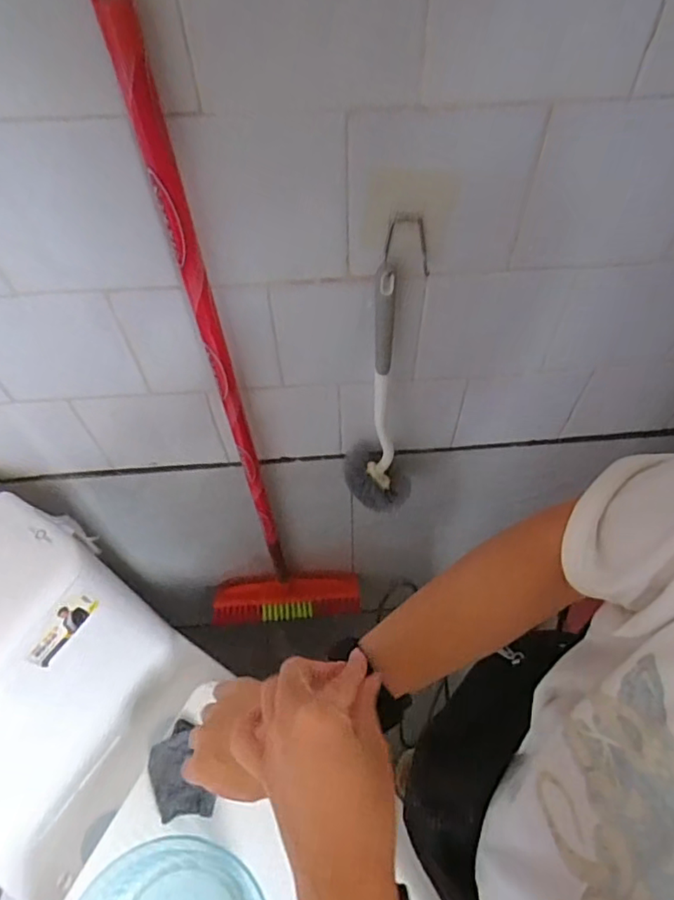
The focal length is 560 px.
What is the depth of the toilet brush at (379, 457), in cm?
62.7
